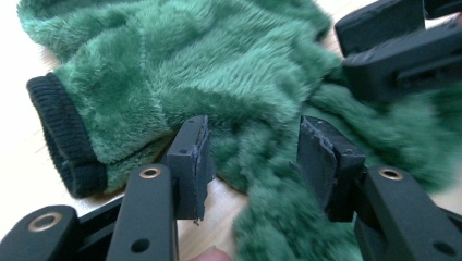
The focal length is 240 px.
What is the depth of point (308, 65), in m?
0.114
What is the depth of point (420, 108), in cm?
11.2
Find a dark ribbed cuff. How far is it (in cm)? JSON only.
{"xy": [81, 170], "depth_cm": 9.1}
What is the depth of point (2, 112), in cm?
11.4
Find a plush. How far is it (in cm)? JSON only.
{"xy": [167, 61], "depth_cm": 10.2}
